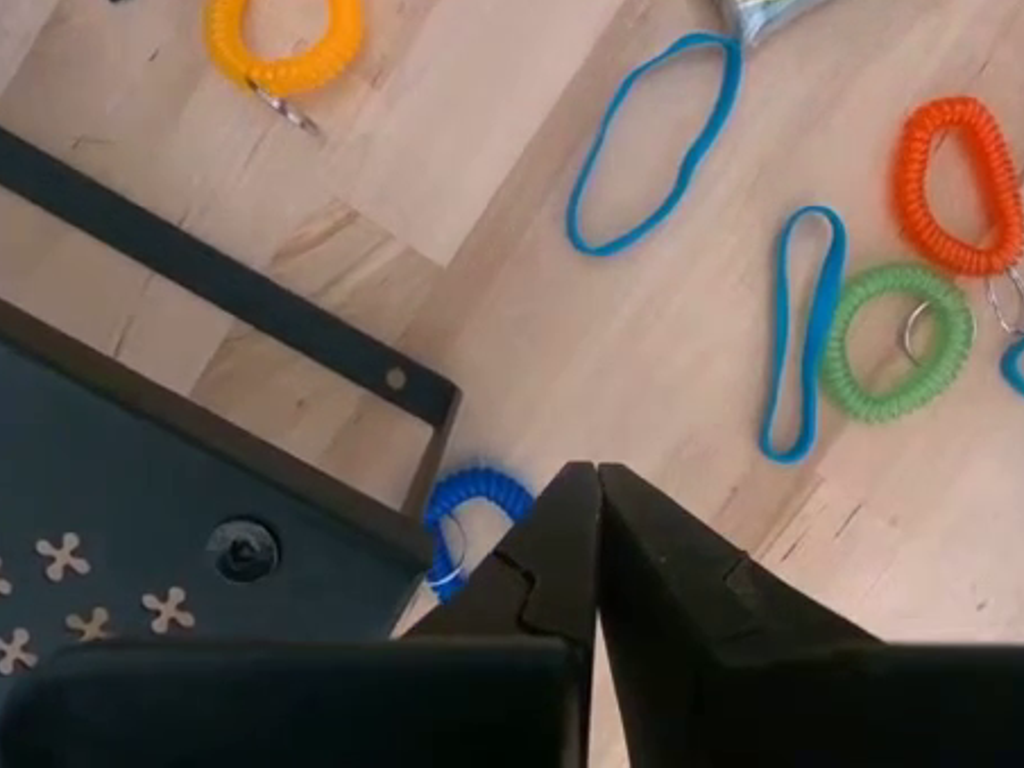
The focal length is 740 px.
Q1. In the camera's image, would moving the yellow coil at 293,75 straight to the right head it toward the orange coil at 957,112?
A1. yes

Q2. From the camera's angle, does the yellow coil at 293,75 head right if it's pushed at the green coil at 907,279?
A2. yes

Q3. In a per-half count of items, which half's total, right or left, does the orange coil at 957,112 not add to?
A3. left

